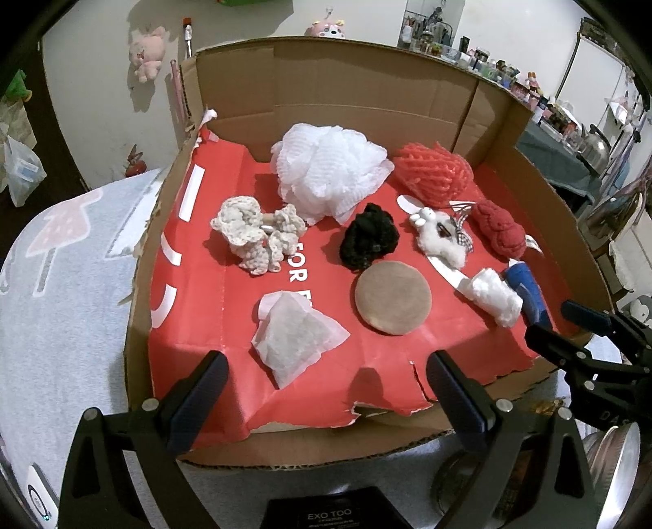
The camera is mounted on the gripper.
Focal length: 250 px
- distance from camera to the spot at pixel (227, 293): 0.149 m
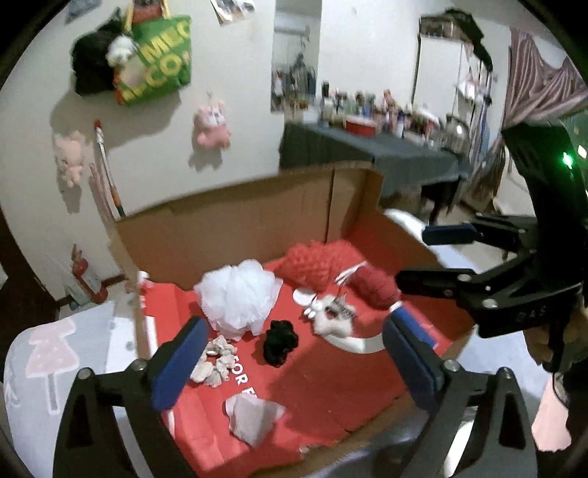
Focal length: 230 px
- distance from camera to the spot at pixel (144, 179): 0.917 m
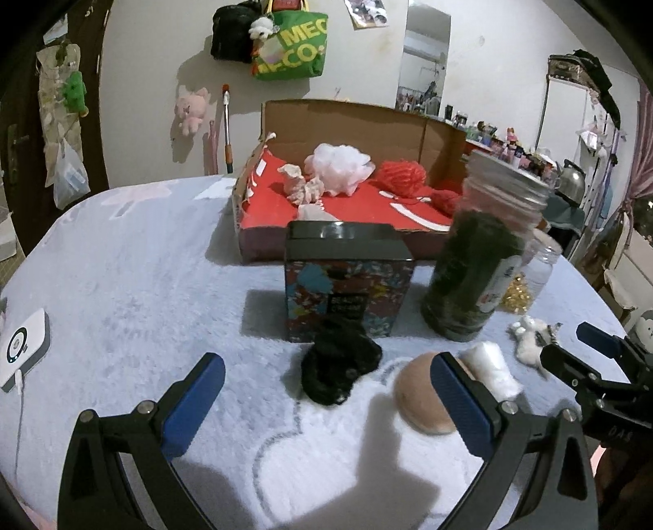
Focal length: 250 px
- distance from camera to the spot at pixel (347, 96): 1.042 m
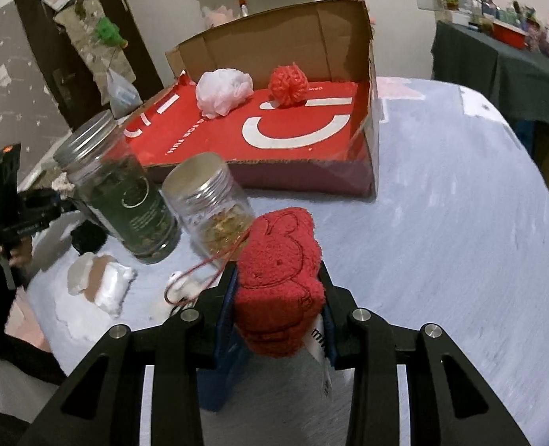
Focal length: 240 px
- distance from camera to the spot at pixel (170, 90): 0.371 m
